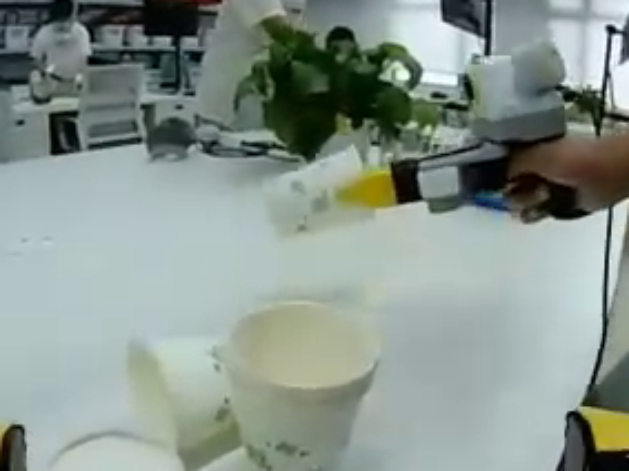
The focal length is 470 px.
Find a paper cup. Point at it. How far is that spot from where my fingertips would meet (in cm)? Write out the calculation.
Where the fingertips would meet: at (281, 387), depth: about 12.4 cm
Paper cup: at (303, 205), depth: about 38.5 cm
Ahead = object depth - fingertip depth = 38.5 - 12.4 = 26.1 cm
Right of the fingertips: about 1.3 cm
Down from the fingertips: about -5.1 cm
Total distance = sqrt(ahead^2 + right^2 + down^2) = sqrt(26.1^2 + 1.3^2 + (-5.1)^2) = 26.6 cm
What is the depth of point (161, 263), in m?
0.53
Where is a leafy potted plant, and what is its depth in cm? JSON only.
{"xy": [316, 89], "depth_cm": 81.7}
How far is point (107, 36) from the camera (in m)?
4.98
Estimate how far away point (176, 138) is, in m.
1.09
